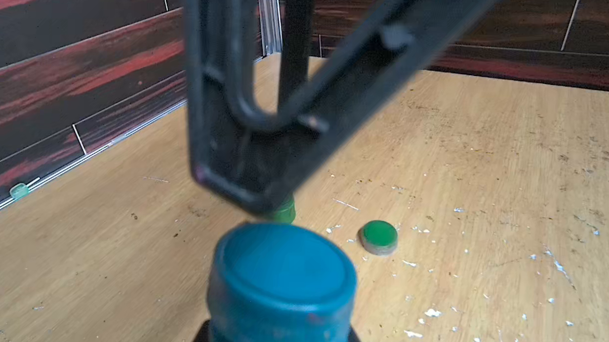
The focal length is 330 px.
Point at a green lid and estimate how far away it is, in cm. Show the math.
Pixel: (377, 234)
Endpoints: (359, 237), (397, 237)
Size in pixels = 397 - 359 = 38 px
Real size ~ 3.5 cm
Depth = focal length * real size / size in pixels = 330 * 3.5 / 38 = 30.4 cm
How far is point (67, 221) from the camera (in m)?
0.407
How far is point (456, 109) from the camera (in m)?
0.515
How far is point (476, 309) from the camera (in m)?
0.264
